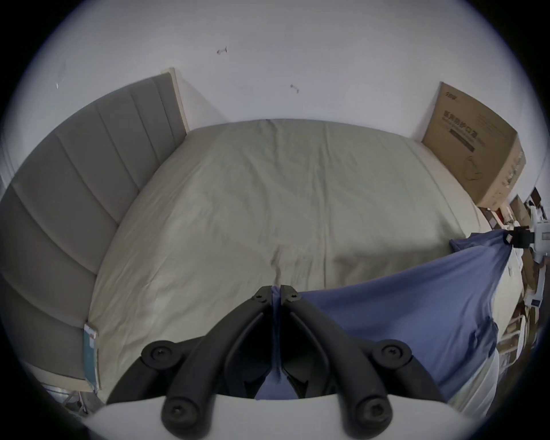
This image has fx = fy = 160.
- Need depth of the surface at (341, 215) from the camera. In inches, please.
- Maybe 13.2 inches.
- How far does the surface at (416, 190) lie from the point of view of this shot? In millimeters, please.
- It's roughly 395 millimeters from the lens.
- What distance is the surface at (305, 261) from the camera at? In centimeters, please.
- Maybe 27.5 centimeters.
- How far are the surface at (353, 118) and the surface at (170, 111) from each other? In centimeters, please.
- I'd say 91.9 centimeters.
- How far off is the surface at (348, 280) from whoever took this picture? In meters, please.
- It's roughly 0.250 meters from the lens.
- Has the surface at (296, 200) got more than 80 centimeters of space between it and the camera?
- No
